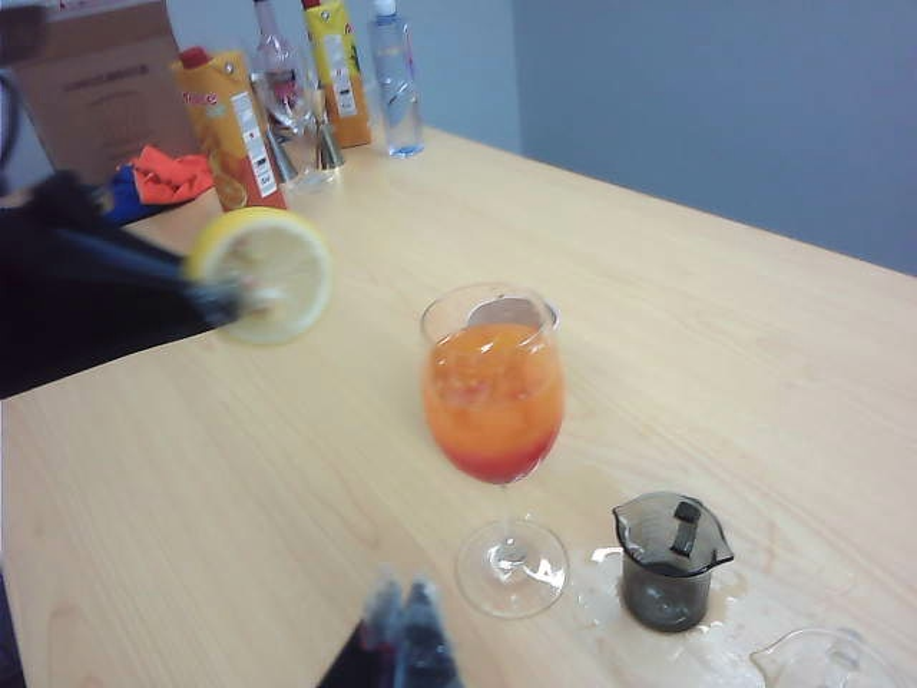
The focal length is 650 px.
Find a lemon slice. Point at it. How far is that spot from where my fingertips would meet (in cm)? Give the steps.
Where the fingertips would meet: pixel (405, 595), depth ≈ 9.6 cm
Lemon slice: pixel (265, 251), depth ≈ 24.8 cm
Ahead = object depth - fingertip depth = 24.8 - 9.6 = 15.2 cm
Right of the fingertips ≈ -6.7 cm
Down from the fingertips ≈ -7.2 cm
Distance = √(ahead² + right² + down²) = √(15.2² + (-6.7)² + (-7.2)²) = 18.1 cm
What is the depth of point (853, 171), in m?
1.552
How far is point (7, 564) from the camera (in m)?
0.489
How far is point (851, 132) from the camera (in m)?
1.516
